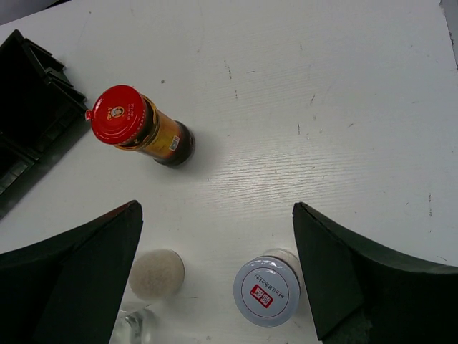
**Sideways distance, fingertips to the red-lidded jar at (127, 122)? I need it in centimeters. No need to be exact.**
10 cm left.

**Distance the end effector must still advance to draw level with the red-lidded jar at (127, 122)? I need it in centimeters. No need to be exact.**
~14 cm.

